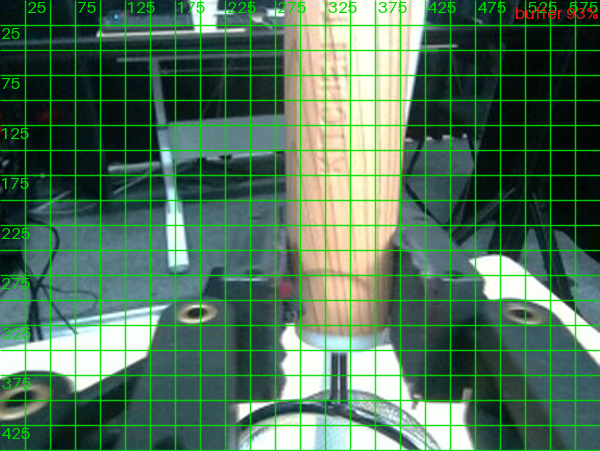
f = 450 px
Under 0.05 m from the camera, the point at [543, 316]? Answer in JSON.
{"result": false}
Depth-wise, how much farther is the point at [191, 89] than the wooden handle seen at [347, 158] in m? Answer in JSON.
{"result_m": 1.63}
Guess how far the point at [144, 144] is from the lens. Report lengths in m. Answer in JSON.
{"result_m": 2.03}
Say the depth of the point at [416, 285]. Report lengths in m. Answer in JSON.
{"result_m": 0.08}
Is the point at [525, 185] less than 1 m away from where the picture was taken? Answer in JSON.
{"result": false}
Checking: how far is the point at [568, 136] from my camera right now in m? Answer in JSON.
{"result_m": 1.40}
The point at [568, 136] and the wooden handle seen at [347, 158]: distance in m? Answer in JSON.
{"result_m": 1.57}
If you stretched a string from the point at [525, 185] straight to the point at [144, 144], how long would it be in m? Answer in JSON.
{"result_m": 1.57}
